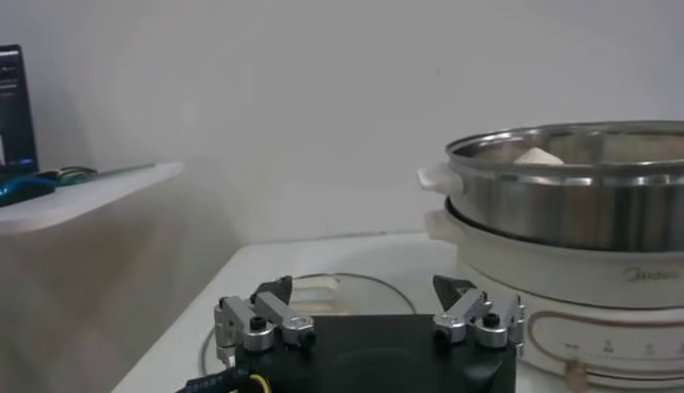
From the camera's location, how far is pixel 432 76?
0.667m

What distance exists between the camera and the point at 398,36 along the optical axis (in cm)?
65.0

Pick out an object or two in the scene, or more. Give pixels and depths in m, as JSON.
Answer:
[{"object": "steamer", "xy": [566, 202], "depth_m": 0.287}]

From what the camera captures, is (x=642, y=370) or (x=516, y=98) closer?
(x=642, y=370)

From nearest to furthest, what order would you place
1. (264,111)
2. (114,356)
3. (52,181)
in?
(52,181) → (264,111) → (114,356)

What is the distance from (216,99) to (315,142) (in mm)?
216

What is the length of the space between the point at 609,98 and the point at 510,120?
7.31 inches

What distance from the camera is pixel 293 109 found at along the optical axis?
699mm

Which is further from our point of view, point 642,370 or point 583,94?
point 583,94

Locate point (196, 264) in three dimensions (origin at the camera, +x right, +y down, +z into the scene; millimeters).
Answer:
(-344, 148, 807)

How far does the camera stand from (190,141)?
2.382 feet

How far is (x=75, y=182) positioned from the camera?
55.6 cm

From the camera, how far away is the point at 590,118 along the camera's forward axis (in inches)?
26.50

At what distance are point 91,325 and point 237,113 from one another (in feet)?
2.156

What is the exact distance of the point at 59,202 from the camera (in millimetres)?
422

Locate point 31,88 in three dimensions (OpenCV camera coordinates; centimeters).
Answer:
(-63.9, -22.7, 70.7)

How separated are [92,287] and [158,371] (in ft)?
1.845

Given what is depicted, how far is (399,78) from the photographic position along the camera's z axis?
26.43 inches
